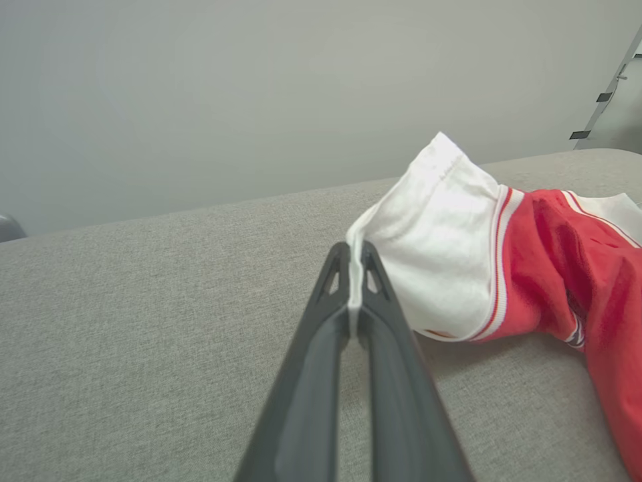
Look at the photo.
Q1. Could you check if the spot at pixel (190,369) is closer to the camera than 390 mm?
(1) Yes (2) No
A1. 1

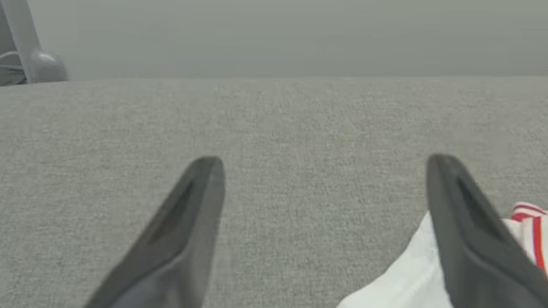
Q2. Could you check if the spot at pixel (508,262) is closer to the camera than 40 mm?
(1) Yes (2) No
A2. 2

